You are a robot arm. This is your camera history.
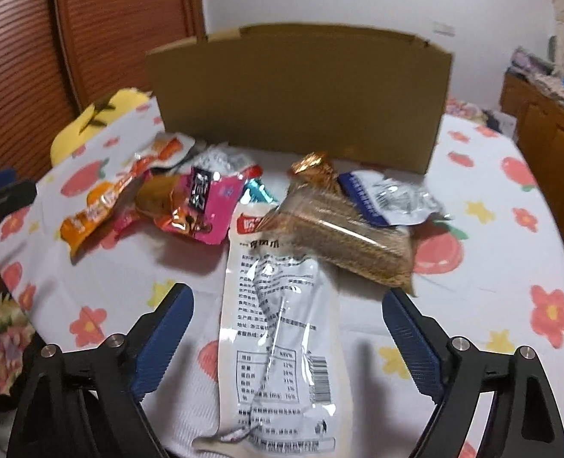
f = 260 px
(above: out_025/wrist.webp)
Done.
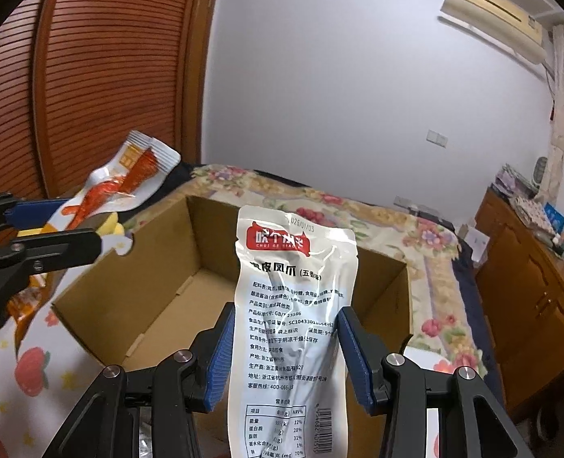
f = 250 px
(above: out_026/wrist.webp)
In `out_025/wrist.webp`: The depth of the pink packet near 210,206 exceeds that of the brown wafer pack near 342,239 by 4.2 centimetres.
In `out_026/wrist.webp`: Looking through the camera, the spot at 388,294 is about 27.2 centimetres away.
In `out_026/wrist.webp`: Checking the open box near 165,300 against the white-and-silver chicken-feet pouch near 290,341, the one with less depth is the white-and-silver chicken-feet pouch.
